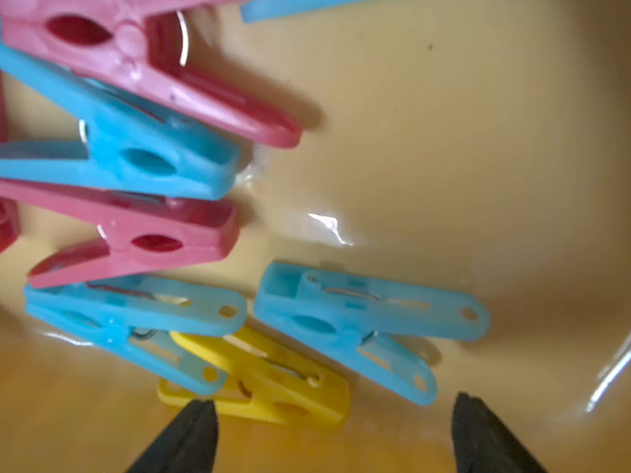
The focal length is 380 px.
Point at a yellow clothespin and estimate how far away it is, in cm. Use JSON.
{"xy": [278, 386], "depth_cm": 10.7}
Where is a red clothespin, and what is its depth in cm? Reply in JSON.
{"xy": [101, 28], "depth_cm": 7.2}
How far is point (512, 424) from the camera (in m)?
0.12
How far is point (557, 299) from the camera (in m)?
0.10
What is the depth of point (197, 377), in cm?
10.9
